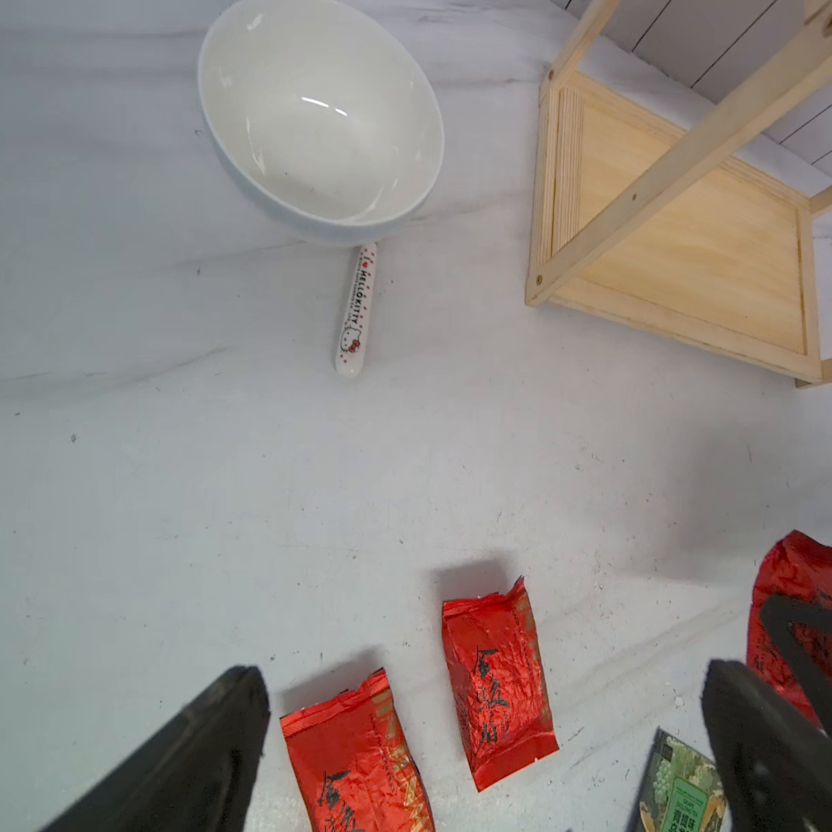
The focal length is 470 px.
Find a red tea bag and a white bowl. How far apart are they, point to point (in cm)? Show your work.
Red tea bag: pixel (492, 654), depth: about 26.2 cm
White bowl: pixel (317, 96), depth: about 27.2 cm
Gap across the image: about 31.6 cm
Depth gap = 27.2 - 26.2 = 1.0 cm
Straight-line distance = sqrt(gap across the image^2 + depth gap^2) = sqrt(31.6^2 + 1.0^2) = 31.6 cm
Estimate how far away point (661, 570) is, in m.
0.352
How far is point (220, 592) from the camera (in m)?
0.239
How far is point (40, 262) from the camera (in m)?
0.230
